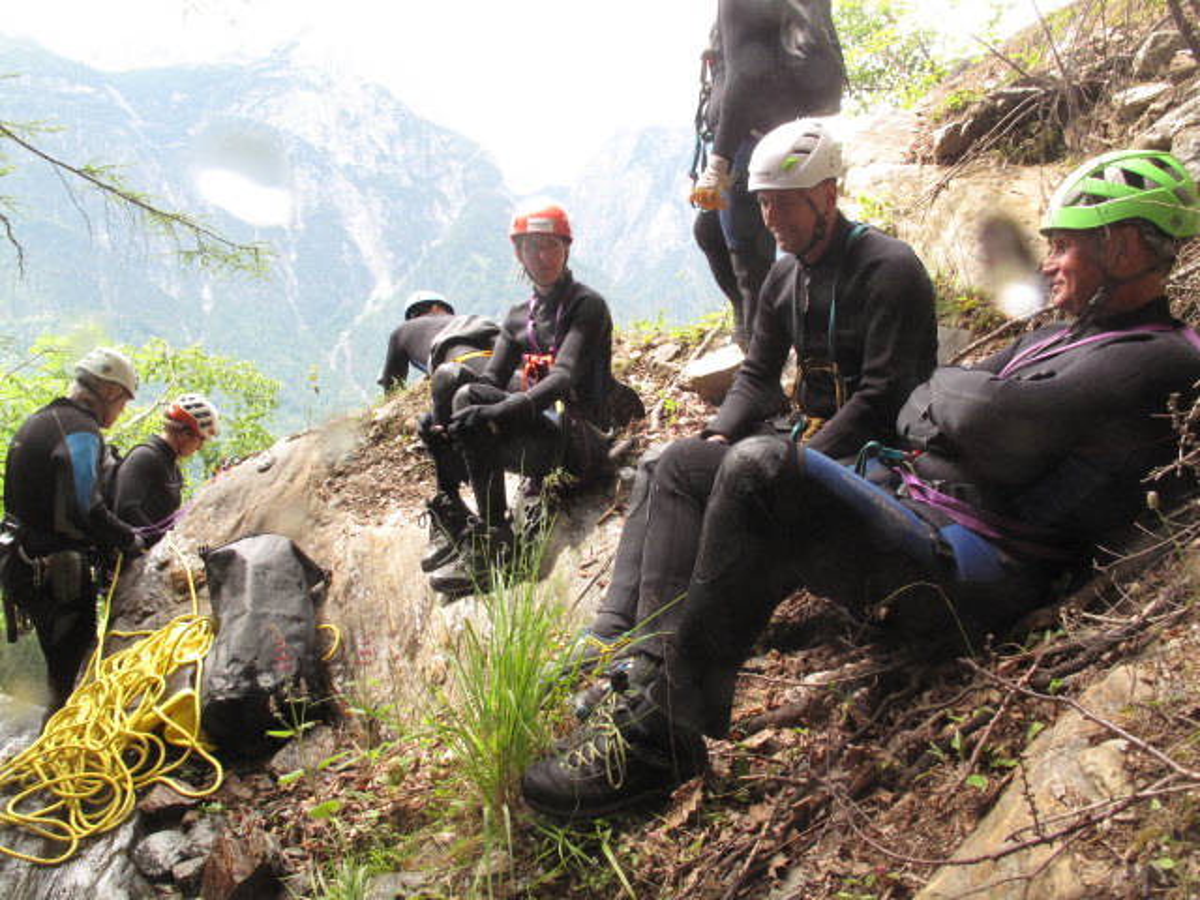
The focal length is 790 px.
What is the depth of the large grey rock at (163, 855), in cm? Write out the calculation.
Edge pixels: (132, 855), (185, 855)
True span: about 23.8 cm
Apparent span = 185 - 132 = 53 px
Distance from the camera = focal length * true span / apparent span = 790 * 23.8 / 53 = 354.8 cm
